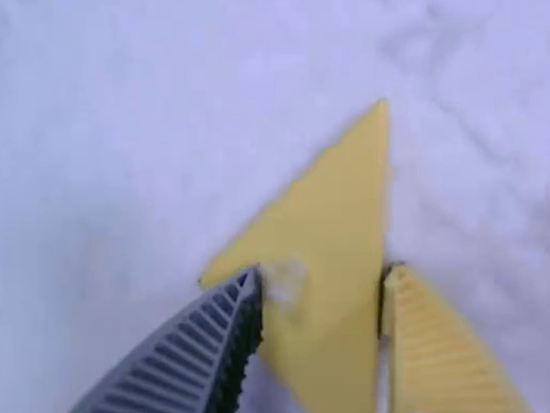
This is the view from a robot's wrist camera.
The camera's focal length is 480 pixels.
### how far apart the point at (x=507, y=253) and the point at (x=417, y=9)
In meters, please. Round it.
0.06 m

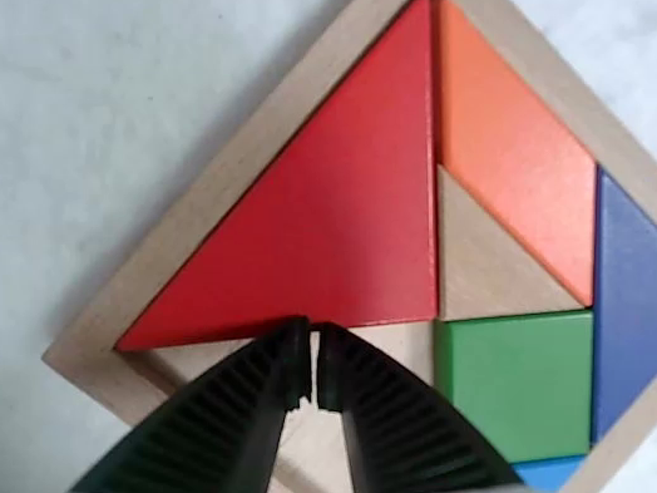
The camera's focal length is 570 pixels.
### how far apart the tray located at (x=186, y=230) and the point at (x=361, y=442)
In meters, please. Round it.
0.06 m

